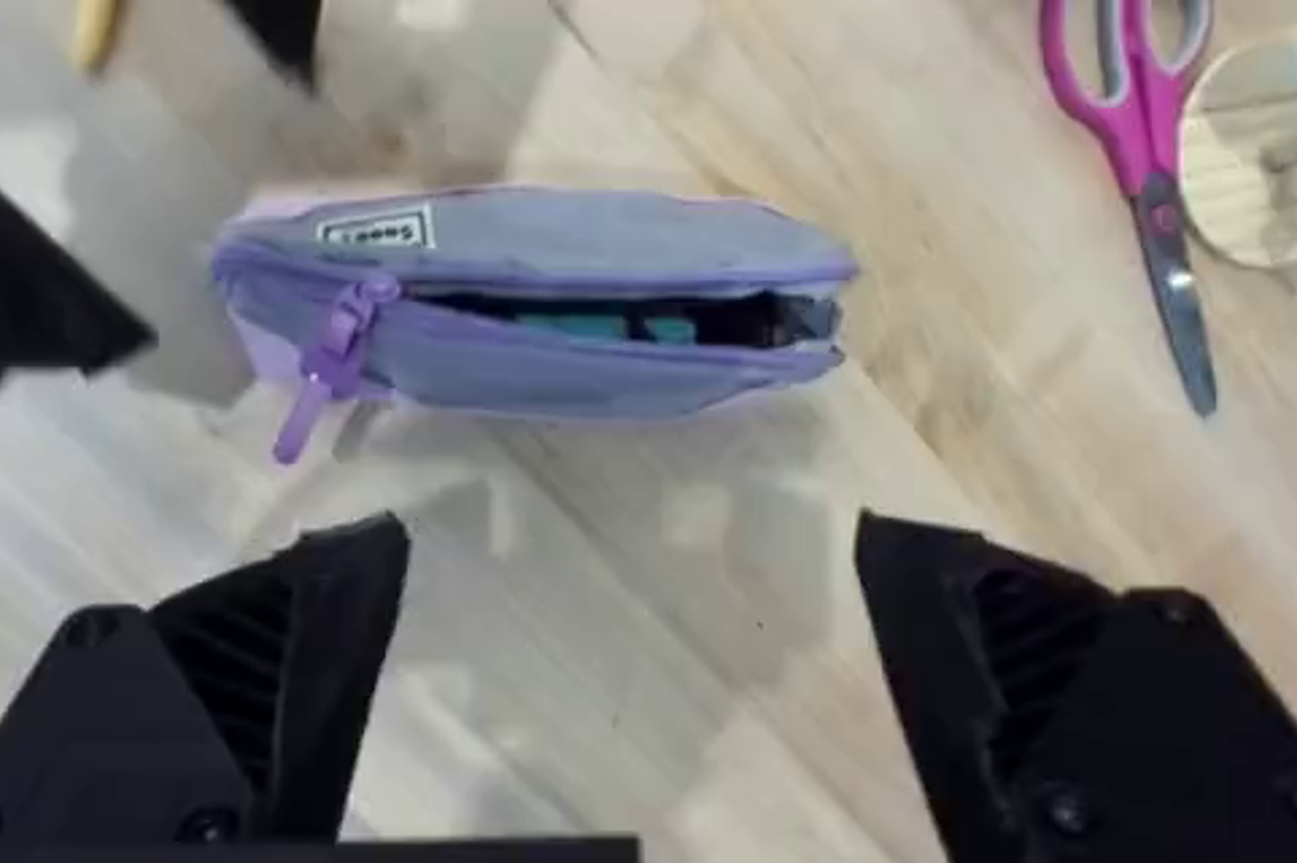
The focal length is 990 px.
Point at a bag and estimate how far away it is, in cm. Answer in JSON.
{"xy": [494, 300], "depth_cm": 31.0}
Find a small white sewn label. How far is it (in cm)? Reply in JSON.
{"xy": [400, 227], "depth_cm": 33.0}
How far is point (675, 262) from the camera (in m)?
0.305
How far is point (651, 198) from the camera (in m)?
0.352
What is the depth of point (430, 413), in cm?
39.4
